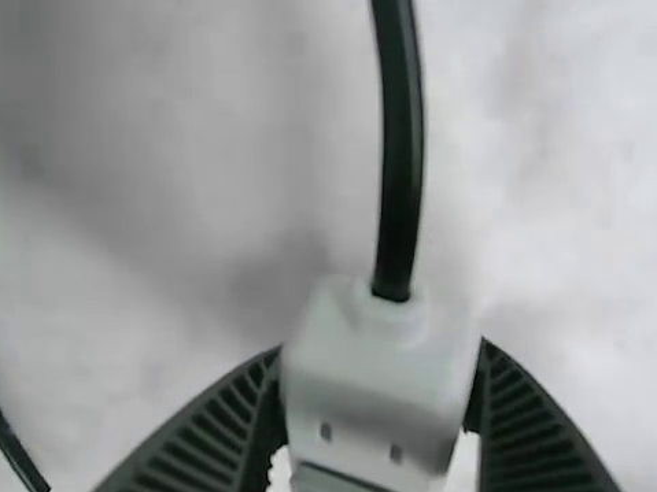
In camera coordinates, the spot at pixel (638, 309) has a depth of 4.9 in.
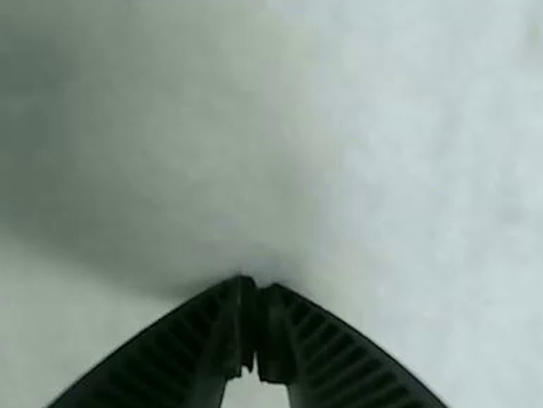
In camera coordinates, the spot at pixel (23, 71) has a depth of 4.6 in.
